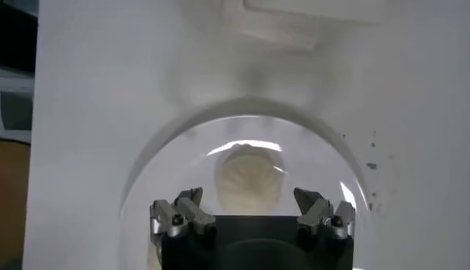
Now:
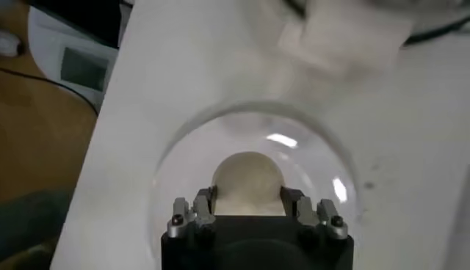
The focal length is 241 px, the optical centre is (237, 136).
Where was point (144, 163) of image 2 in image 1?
[102, 214]
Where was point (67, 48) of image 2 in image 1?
[3, 93]
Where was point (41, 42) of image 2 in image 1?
out of view
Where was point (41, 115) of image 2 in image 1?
out of view
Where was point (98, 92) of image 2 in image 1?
hidden
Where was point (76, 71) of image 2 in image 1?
[20, 115]
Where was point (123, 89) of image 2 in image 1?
[52, 131]
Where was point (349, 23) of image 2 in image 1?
out of view
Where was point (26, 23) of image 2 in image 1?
out of view
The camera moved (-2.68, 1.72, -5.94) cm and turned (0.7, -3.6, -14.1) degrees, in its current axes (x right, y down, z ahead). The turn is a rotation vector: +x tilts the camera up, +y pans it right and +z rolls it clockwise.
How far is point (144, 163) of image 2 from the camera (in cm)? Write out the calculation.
In image 1: (102, 214)
Lens distortion: small
Corrected for the turn = (102, 214) rotated by (-0.7, 3.6, 14.1) degrees = (106, 182)
Parallax in x = 106 − 144 = -38 px
Pixels from centre = 106 − 237 = -131 px
Depth = (focal length × move right − pixels from centre × move ahead) ÷ parallax = (241 × (-2.68) − (-131) × (-5.94)) ÷ (-38) = (-645.88 − 778.14) ÷ (-38) = -1424.02 ÷ (-38) = 37.5 cm
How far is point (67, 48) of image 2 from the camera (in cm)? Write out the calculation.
In image 1: (3, 93)
Lens distortion: small
Corrected for the turn = (3, 93) rotated by (-0.7, 3.6, 14.1) degrees = (47, 48)
Parallax in x = 47 − 67 = -20 px
Pixels from centre = 47 − 237 = -190 px
Depth = (focal length × move right − pixels from centre × move ahead) ÷ parallax = (241 × (-2.68) − (-190) × (-5.94)) ÷ (-20) = (-645.88 − 1128.6) ÷ (-20) = -1774.48 ÷ (-20) = 88.7 cm
